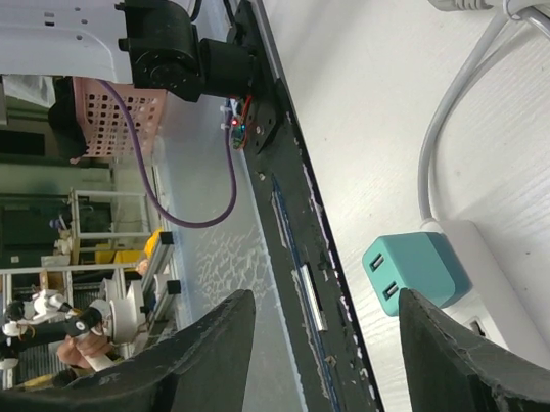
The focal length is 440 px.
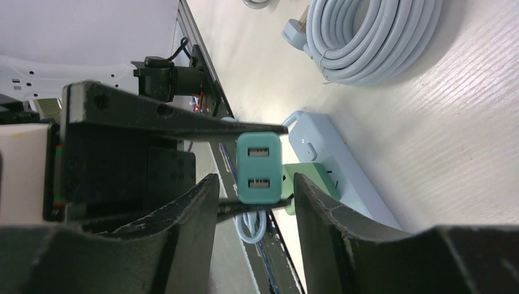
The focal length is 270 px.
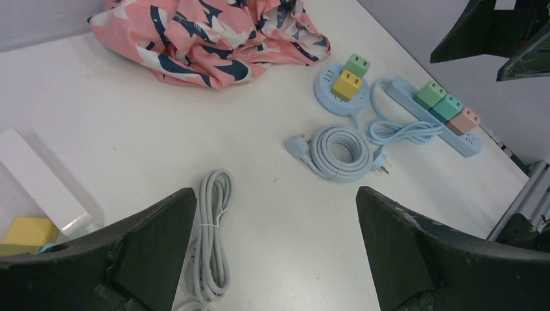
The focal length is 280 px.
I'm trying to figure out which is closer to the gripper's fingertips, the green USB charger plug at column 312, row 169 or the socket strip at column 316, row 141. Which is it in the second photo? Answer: The green USB charger plug
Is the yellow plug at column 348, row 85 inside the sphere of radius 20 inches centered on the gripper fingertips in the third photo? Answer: Yes
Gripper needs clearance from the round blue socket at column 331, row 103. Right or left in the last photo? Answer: Left
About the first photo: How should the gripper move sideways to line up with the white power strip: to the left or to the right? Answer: Right
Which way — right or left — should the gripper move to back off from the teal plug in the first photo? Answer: Left
